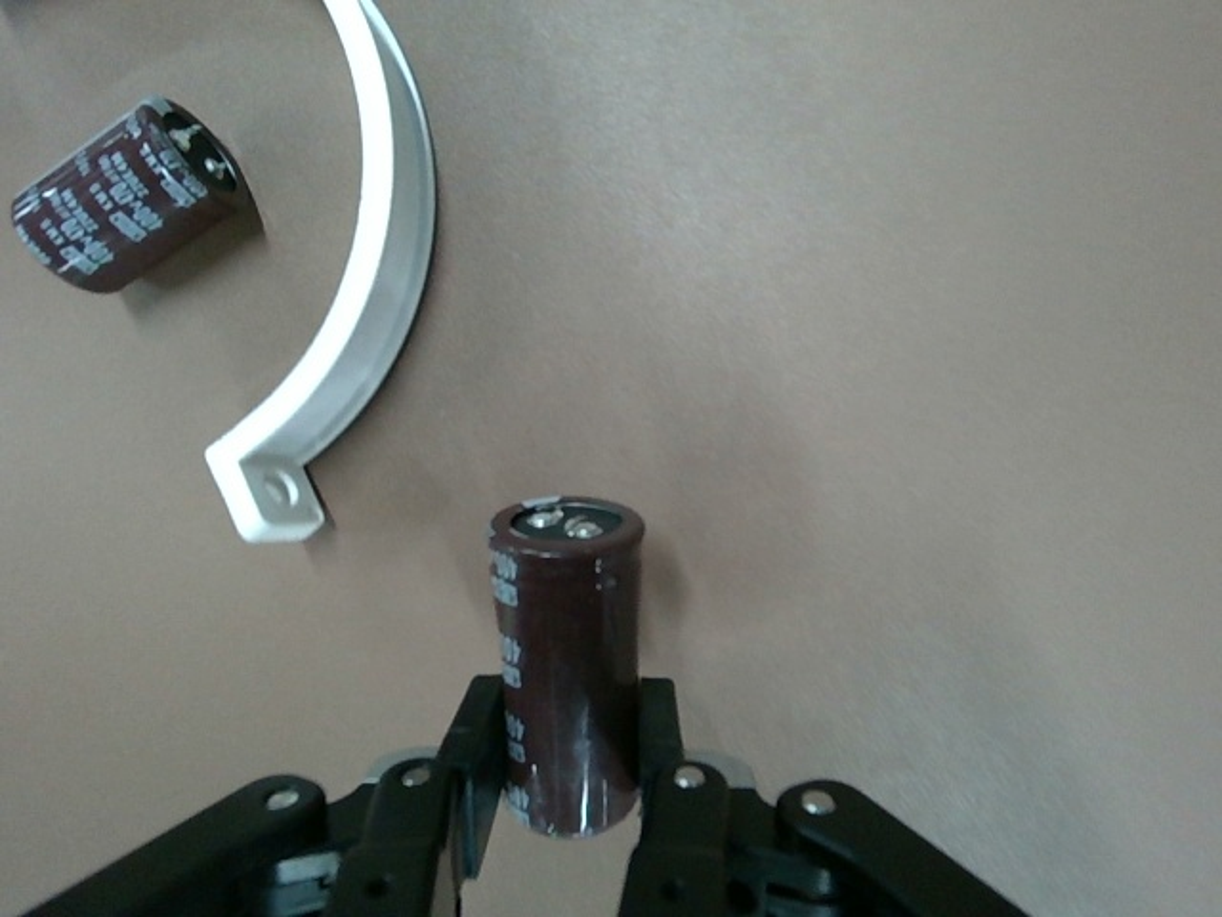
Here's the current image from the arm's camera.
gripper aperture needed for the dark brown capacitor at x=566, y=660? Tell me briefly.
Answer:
roughly 2.6 centimeters
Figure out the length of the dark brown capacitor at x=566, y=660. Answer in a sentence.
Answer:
I'd put the dark brown capacitor at x=566, y=660 at 6.6 centimeters.
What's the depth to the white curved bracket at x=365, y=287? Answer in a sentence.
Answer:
The white curved bracket at x=365, y=287 sits about 16.9 centimeters away.
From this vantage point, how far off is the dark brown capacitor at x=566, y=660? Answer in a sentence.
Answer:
That's 13.4 centimeters.
